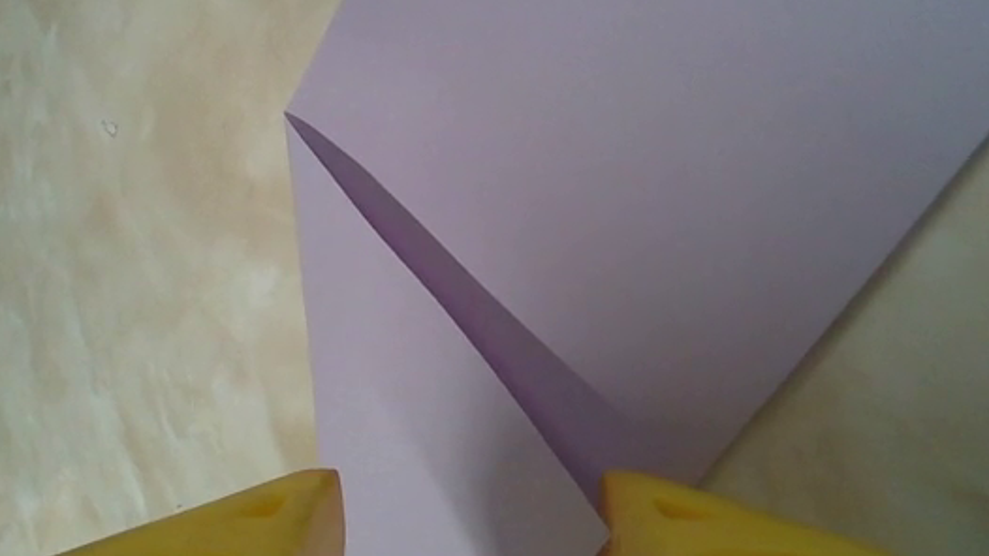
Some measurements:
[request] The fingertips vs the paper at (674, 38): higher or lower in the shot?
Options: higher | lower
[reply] lower
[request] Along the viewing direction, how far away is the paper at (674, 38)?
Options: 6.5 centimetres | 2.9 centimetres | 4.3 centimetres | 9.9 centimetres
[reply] 9.9 centimetres
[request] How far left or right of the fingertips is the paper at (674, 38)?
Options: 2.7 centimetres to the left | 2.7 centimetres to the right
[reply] 2.7 centimetres to the right
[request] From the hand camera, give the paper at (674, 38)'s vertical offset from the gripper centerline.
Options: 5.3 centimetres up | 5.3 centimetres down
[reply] 5.3 centimetres up
